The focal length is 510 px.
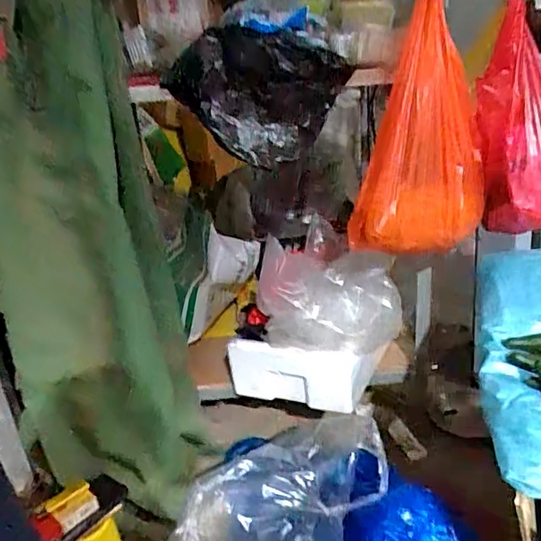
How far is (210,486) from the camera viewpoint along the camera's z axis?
35.57 inches

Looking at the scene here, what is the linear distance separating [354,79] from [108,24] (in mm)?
454

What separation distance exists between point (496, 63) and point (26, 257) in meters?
0.935

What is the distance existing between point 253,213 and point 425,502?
44.43 inches

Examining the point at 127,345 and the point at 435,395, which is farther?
the point at 435,395

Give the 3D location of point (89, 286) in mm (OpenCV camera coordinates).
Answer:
(-351, 30, 998)

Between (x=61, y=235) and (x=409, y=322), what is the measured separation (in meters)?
0.828

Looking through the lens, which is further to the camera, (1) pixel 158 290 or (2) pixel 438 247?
(1) pixel 158 290

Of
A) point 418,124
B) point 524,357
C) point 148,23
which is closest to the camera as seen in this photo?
point 524,357

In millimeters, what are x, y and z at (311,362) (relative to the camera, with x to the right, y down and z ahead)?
(81, 183, 1024)

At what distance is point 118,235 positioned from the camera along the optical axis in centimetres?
97.9

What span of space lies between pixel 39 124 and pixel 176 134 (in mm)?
1461

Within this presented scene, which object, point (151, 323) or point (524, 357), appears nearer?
point (524, 357)

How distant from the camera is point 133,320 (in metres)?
1.014

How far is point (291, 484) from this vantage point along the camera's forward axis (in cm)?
84.2

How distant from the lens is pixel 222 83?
968mm

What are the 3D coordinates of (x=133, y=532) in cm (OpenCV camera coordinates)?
(-27.0, 51.6, 101.2)

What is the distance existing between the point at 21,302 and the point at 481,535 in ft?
3.246

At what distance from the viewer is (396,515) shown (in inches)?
31.35

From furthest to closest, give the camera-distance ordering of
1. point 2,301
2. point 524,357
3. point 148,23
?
point 148,23
point 2,301
point 524,357

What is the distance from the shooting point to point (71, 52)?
886 millimetres

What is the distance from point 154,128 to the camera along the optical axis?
2452 mm

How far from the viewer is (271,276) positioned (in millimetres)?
1043
